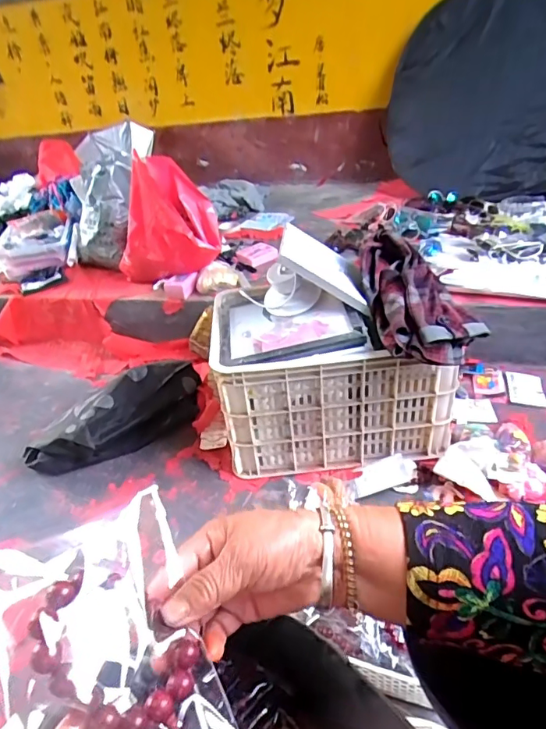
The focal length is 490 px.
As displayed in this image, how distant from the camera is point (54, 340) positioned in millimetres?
1759

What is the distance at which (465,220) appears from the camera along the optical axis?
173.5 cm

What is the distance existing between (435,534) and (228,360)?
0.667m

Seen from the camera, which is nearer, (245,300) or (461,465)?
(461,465)

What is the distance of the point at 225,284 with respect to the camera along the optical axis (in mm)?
1489

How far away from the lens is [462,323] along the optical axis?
0.898m

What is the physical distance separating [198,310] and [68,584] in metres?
1.283

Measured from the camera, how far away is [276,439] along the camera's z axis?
1048mm

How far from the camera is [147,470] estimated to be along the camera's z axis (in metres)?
1.188

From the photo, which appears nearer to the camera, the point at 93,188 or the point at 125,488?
the point at 125,488

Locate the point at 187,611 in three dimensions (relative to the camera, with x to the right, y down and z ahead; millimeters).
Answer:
(-49, 141, 279)

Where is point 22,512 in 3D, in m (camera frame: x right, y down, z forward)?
(-0.576, 0.339, 1.120)

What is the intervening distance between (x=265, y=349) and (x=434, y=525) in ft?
2.267

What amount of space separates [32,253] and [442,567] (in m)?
1.820

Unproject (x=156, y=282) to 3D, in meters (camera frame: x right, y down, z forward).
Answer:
(-0.385, -0.272, 1.610)

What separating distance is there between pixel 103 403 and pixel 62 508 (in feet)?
0.835

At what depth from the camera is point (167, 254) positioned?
1523 mm

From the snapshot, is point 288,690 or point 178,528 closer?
point 288,690

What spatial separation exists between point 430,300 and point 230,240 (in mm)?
1083

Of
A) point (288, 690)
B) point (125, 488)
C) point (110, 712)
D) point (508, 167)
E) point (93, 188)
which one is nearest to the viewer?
point (110, 712)

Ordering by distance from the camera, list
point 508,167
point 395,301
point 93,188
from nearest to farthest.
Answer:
1. point 395,301
2. point 93,188
3. point 508,167

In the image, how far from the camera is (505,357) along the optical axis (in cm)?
132.1

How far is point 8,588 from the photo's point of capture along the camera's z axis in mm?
254
